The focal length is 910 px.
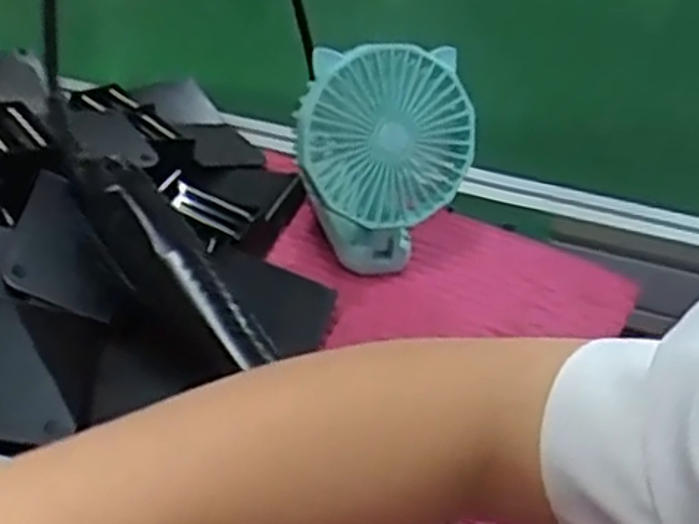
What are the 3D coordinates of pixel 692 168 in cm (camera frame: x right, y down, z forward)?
(52.4, -14.3, 139.6)

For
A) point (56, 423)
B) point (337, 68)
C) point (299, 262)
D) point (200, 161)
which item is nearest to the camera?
point (56, 423)

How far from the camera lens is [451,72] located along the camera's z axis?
0.500 meters

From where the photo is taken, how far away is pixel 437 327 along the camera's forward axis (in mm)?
516

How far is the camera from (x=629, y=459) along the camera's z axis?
0.289 metres

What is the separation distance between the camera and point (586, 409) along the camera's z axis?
302 millimetres

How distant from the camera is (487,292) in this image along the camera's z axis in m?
0.533

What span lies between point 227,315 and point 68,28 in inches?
55.22

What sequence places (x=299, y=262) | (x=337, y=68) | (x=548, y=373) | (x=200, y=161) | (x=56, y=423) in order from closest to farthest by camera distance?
(x=548, y=373) < (x=56, y=423) < (x=337, y=68) < (x=299, y=262) < (x=200, y=161)

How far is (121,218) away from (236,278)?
0.086 m

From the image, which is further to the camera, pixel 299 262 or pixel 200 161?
pixel 200 161

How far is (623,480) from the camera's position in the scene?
0.952 feet

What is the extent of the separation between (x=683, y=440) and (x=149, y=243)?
246 millimetres

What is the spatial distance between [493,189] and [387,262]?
14.7 centimetres

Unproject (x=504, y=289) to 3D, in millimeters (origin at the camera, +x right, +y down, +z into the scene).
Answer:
(91, 16, 537)

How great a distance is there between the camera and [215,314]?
0.395 m

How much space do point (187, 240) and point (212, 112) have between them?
11.24 inches

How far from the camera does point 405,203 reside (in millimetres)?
521

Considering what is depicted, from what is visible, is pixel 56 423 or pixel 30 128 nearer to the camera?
pixel 56 423

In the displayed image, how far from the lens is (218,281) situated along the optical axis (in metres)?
0.406

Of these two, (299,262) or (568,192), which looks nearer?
(299,262)

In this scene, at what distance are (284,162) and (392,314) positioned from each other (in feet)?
0.564

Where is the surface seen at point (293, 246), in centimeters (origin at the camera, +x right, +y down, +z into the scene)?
(-3.4, -0.9, 55.3)
